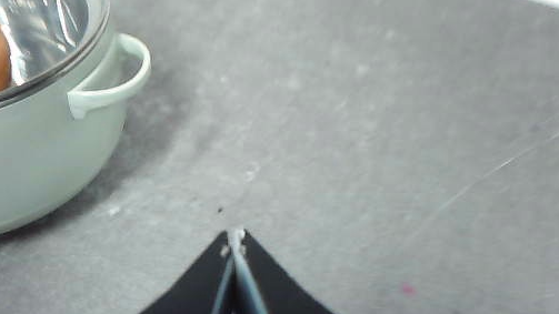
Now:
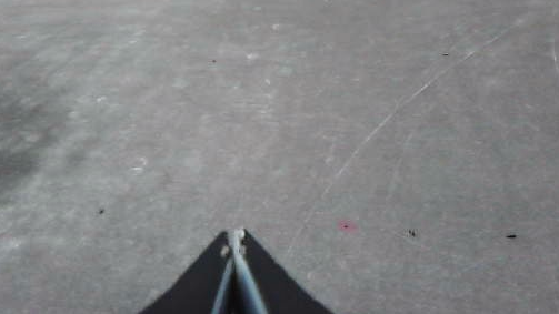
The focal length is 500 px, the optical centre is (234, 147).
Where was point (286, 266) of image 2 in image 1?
[356, 312]
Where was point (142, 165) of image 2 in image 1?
[254, 172]
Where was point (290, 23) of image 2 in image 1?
[404, 36]
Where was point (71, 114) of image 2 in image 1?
[198, 91]
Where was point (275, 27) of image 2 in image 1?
[389, 35]
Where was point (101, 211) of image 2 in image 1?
[219, 209]
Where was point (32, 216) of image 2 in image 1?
[167, 197]
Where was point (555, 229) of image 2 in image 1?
out of view
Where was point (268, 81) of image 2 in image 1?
[372, 107]
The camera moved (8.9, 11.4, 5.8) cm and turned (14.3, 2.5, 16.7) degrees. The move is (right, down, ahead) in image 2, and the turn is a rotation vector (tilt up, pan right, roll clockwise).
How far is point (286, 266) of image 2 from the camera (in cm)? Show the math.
In image 1: (356, 312)
Lens distortion: small
With the camera's turn undone = (356, 312) rotated by (-14.3, -2.5, -16.7) degrees = (411, 415)
Shift in y = 415 - 266 = 149 px
Pixels from centre = 415 - 147 = 268 px
Depth = (focal length · move down - pixels from centre · move ahead) / shift = (500 · 11.4 - 268 · 5.8) / 149 = (5700 - 1554.4) / 149 = 4145.6 / 149 = 27.8 cm
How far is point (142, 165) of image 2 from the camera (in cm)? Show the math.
In image 1: (254, 172)
Lens distortion: small
With the camera's turn undone = (254, 172) rotated by (-14.3, -2.5, -16.7) degrees = (258, 295)
Shift in y = 295 - 165 = 130 px
Pixels from centre = 295 - 147 = 148 px
Depth = (focal length · move down - pixels from centre · move ahead) / shift = (500 · 11.4 - 148 · 5.8) / 130 = (5700 - 858.4) / 130 = 4841.6 / 130 = 37.2 cm
